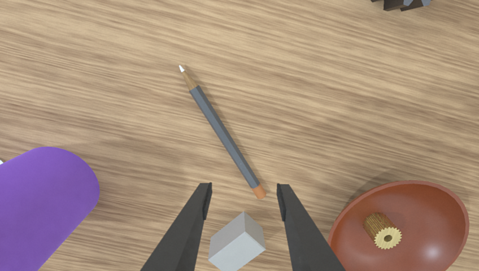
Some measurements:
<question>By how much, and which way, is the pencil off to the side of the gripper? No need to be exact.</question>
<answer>Roughly 16 mm to the left for the pencil.</answer>
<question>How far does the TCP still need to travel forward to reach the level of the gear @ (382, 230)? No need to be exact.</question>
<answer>Close to 45 mm.</answer>
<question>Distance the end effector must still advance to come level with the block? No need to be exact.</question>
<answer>Approx. 36 mm.</answer>
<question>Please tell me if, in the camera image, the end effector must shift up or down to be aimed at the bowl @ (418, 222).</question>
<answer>Down, in the camera frame.</answer>
